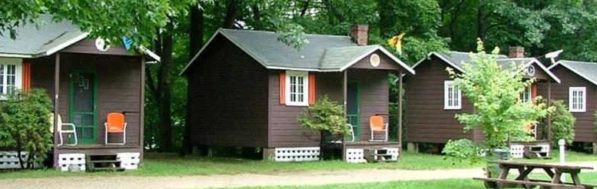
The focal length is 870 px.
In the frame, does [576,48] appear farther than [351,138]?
Yes

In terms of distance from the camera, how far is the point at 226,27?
28.6m

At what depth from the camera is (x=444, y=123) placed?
1117 inches

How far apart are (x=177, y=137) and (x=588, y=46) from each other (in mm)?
17566

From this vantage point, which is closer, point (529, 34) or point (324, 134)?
point (324, 134)

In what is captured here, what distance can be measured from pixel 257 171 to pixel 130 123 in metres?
3.64

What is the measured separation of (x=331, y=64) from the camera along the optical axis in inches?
924

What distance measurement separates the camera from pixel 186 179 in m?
17.5

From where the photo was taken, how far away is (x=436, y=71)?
2851cm

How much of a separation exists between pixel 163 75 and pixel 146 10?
649 inches

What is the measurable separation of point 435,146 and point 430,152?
0.29m

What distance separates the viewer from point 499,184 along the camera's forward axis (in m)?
14.0

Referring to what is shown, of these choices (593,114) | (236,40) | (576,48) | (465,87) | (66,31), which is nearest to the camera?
(465,87)

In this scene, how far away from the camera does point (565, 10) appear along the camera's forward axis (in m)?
35.2

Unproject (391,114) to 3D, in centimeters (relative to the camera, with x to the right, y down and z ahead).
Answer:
(351, 74, 3304)

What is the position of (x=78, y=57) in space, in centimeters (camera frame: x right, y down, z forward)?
(-520, -88, 2062)

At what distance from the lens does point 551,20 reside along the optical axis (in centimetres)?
3509

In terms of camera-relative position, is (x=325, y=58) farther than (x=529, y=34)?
No

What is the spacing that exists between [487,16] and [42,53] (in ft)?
76.2

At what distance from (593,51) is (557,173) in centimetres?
2510

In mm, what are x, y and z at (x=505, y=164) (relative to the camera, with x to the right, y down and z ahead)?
(3338, 1123, 14147)

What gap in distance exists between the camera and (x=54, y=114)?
18.9 m

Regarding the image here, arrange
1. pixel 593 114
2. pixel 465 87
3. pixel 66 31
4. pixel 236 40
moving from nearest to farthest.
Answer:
pixel 465 87
pixel 66 31
pixel 236 40
pixel 593 114
